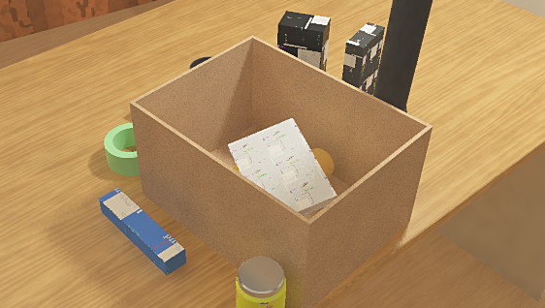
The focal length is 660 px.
[request] How far apart are the box at [143, 231] and the book at [284, 167] in real space, point to point in m? Roughly is fine.
[reply] 0.3
[request] how much farther is the surface at [53, 141] compared to the jar at [260, 296]
(Unit: m) Roughly is fine.
[reply] 0.4
[request] Guess how far the surface at [487, 301] is from the lens. (Unit: m) Roughly is fine.
[reply] 2.2
[request] how much further back is the surface at [128, 144] compared to the box at [143, 231]
(Unit: m) Roughly is fine.
[reply] 0.2
[request] whats closer to the camera the book at [284, 167] or the surface at [447, 31]
[reply] book at [284, 167]
[request] Depth-wise, which is further back, the surface at [309, 205] or the surface at [336, 72]?
[reply] surface at [336, 72]
[request] From the camera, how far is the surface at [257, 3] in m? Roughly is fine.
[reply] 1.8
